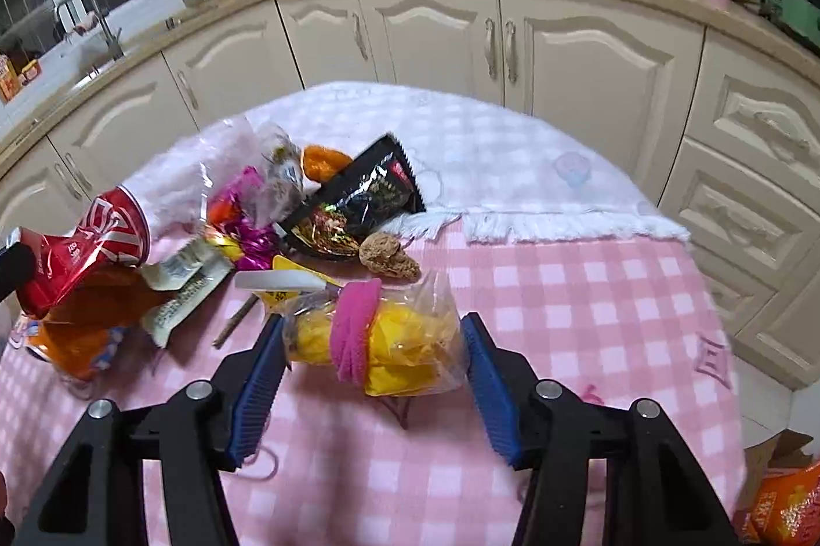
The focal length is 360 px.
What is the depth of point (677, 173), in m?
0.518
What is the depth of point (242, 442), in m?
0.066
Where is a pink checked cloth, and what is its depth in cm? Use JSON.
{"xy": [377, 523], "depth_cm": 10.3}
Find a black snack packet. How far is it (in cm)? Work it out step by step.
Position in the image: (373, 188)
Edge pixels: (293, 250), (410, 168)
Apparent size = √((410 − 293)² + (250 − 168)²) = 143 px
Actual size ≈ 8.4 cm
Distance from the camera = focal length × actual size ÷ apparent size = 360 × 8.4 ÷ 143 = 21.1 cm
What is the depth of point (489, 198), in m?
0.207
